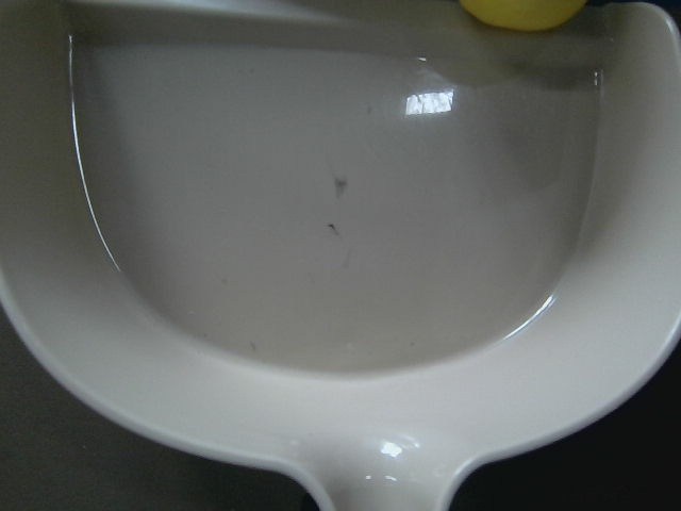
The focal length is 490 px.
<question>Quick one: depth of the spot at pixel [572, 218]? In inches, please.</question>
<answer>7.9 in</answer>
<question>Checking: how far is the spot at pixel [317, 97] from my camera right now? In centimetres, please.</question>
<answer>19.5 cm</answer>
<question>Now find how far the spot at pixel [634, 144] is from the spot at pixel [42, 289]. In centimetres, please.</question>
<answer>22.5 cm</answer>
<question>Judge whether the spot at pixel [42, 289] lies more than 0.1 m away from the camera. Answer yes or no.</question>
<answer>Yes</answer>
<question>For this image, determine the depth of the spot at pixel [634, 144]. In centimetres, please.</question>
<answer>19.6 cm</answer>
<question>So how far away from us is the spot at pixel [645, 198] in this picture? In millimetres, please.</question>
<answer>189 mm</answer>
